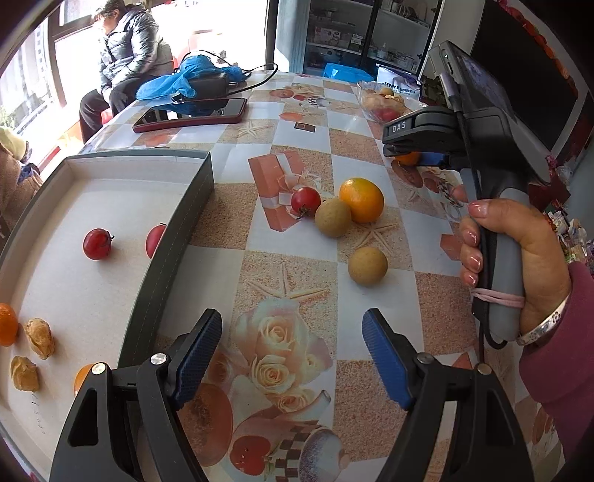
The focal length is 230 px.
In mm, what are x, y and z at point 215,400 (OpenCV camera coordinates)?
(-41, 80, 100)

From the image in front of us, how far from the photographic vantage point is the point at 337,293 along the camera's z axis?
14.2cm

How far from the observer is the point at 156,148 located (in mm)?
152

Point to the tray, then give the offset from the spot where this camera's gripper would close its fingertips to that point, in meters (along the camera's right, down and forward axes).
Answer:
(178, 237), offset (-0.070, -0.044, -0.001)

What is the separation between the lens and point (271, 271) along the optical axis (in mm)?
145

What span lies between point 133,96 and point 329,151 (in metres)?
1.182

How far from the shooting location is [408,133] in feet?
0.428

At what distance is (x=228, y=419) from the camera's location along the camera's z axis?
9.5cm

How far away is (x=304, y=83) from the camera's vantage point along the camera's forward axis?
36.1cm

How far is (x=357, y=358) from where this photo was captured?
0.396ft

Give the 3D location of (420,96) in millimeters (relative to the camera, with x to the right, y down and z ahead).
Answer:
(914, -1114, 1144)

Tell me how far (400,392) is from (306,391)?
0.200ft

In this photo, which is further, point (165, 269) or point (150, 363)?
point (165, 269)

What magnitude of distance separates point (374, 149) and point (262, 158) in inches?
5.46

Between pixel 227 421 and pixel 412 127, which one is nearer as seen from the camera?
pixel 227 421

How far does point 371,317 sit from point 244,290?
76mm

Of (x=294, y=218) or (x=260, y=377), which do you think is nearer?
(x=260, y=377)

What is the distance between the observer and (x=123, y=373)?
0.201 feet
